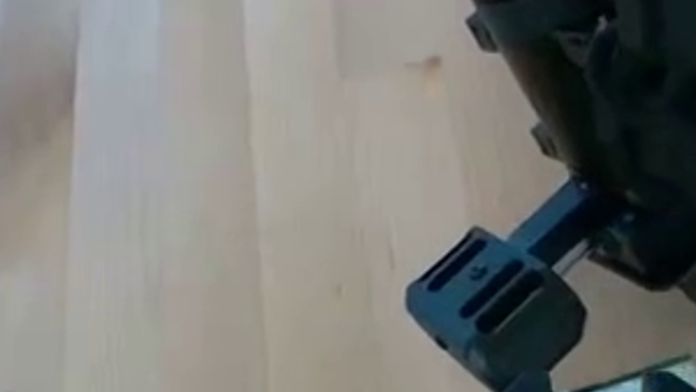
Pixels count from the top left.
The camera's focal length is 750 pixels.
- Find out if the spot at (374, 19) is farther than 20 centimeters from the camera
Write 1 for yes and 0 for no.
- 1
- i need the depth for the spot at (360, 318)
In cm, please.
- 31.3 centimeters or so.
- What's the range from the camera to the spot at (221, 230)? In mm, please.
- That's 358 millimeters.
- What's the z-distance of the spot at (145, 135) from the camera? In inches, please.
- Roughly 15.8 inches.
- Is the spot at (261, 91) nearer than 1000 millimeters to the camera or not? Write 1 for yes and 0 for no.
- 1
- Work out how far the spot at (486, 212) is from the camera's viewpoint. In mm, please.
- The depth is 317 millimeters.
